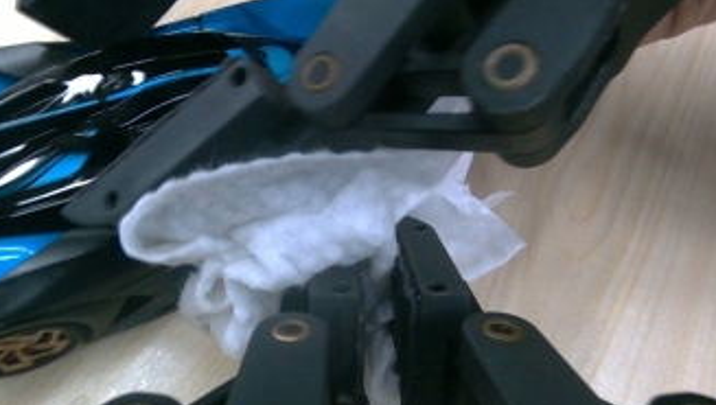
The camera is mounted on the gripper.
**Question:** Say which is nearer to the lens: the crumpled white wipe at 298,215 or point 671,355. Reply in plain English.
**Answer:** When the crumpled white wipe at 298,215 and point 671,355 are compared by distance to the camera, the closer is the crumpled white wipe at 298,215.

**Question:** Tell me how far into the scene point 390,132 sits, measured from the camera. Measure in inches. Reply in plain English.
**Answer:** Measured from the camera, point 390,132 is 2.5 in away.

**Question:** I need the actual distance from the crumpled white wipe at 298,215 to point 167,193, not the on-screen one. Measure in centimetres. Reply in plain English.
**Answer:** A straight line from the crumpled white wipe at 298,215 to point 167,193 would be 2.0 cm long.

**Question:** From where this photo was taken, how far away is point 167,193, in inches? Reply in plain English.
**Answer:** The camera sees point 167,193 at a depth of 2.6 in.

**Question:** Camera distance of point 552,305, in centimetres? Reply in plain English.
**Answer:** Relative to the camera, point 552,305 sits at a depth of 12.8 cm.

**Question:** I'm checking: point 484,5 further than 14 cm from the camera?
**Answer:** no

